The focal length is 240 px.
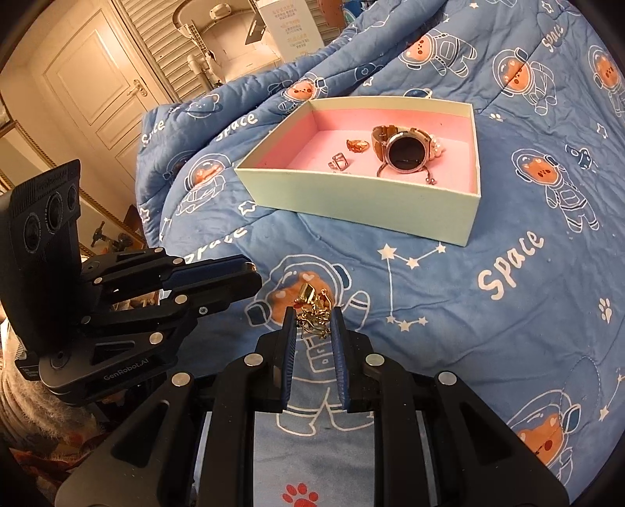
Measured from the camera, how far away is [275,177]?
0.186 meters

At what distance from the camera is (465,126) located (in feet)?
0.627

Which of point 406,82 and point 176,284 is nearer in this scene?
point 176,284

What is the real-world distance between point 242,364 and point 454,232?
0.477 ft

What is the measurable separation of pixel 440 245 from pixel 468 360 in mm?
82

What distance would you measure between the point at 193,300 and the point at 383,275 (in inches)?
4.66

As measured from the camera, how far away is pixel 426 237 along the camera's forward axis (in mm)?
158

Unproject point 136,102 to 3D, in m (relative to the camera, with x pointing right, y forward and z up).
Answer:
(-1.466, 1.307, 1.250)

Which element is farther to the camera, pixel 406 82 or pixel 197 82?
pixel 197 82

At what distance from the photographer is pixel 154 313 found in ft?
0.318

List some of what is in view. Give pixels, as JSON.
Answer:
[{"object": "cream door", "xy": [98, 78]}]

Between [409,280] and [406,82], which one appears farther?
[406,82]

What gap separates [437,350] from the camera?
0.380ft

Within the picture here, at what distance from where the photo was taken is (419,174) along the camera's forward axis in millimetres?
198

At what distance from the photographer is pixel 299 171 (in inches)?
6.62

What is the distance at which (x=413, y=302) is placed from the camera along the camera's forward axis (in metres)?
0.139

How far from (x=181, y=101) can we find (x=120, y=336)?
1.557 metres

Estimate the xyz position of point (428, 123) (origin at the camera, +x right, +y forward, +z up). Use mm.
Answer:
(128, 214, 141)
